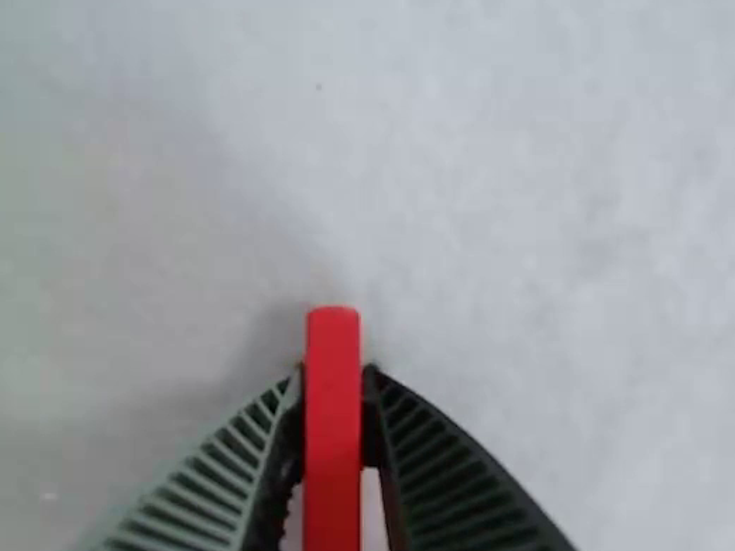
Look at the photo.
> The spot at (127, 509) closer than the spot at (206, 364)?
Yes
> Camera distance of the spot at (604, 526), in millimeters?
148 mm
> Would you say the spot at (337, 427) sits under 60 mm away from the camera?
No
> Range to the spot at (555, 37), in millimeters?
102 mm
